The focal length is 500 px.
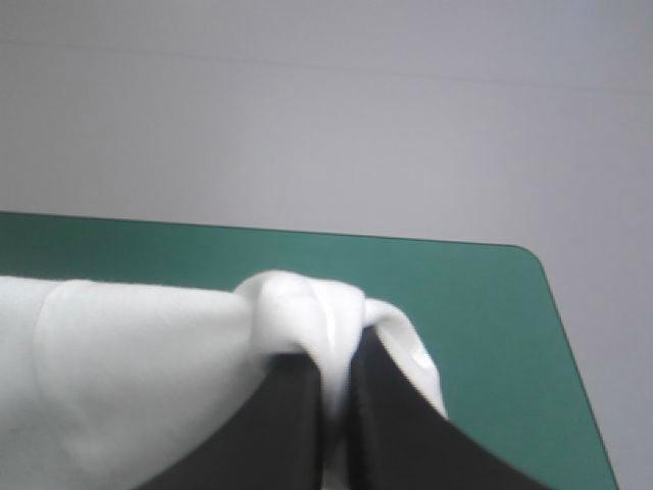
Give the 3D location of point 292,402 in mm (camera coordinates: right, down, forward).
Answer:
(-5, 29, 82)

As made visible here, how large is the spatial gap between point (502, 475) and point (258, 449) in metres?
0.031

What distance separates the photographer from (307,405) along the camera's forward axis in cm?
8.2

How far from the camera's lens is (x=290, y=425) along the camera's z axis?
75 millimetres

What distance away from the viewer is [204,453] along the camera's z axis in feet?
0.222

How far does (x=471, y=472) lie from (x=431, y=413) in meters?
0.016

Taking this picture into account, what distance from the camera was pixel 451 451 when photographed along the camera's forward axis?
0.224 ft

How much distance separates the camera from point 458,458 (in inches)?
2.61

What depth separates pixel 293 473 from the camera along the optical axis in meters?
0.062

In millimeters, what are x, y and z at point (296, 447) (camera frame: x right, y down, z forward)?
(-4, 31, 69)

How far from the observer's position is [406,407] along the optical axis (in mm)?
80

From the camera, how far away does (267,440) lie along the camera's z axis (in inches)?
2.79

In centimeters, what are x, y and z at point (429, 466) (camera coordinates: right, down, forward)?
(1.3, 3.1, 6.4)

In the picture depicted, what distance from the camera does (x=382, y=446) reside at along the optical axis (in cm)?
6.9

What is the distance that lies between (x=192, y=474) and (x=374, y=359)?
0.141ft
